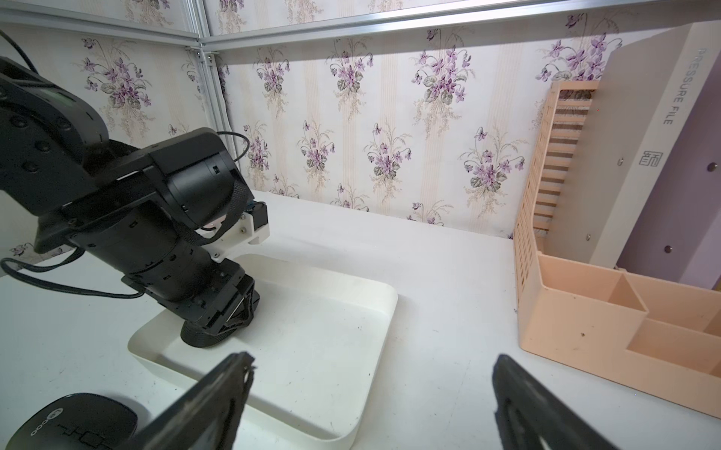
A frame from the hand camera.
In the gripper's forward direction, the gap from the tips to the tray at (314, 338) measures 16 centimeters.
The Euclidean distance from the gripper fingertips to the black mouse is 31 centimeters.
Taken left-right from the claw, the tray at (314, 338) is located 6 centimeters left.
